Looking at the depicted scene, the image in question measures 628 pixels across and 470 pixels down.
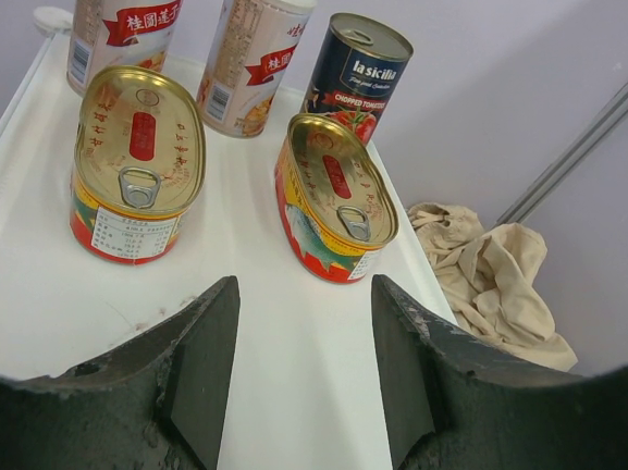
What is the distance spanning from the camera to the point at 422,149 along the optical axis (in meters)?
0.754

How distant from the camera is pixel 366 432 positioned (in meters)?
0.219

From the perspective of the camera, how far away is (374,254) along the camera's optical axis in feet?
0.900

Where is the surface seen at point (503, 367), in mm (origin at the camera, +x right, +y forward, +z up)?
(32, 73, -23)

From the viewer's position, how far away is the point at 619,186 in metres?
0.784

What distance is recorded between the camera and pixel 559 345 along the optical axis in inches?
30.65

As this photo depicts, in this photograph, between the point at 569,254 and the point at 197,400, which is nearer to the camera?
the point at 197,400

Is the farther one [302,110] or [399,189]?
[399,189]

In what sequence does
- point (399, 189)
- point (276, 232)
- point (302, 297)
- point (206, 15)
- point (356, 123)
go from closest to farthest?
point (302, 297) < point (276, 232) < point (356, 123) < point (206, 15) < point (399, 189)

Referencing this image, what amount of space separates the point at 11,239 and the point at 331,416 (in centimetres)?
18.5

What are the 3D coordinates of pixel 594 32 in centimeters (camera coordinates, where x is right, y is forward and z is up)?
(43.9, 65.6, 31.7)

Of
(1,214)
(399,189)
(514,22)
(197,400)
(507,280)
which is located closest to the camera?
(197,400)

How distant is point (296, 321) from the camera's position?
9.95 inches

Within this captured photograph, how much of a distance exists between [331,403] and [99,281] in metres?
0.136

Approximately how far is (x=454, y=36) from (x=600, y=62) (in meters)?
0.297

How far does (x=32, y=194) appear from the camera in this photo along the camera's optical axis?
234mm

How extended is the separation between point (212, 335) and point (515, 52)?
707 millimetres

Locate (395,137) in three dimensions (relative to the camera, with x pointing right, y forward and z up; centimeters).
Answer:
(13.8, 71.7, 16.5)

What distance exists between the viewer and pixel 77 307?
0.203m

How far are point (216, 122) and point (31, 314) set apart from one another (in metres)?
0.212

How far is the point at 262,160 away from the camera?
35.6 centimetres

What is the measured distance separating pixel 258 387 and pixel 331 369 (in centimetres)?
4.6

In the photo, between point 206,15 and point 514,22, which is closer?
point 206,15
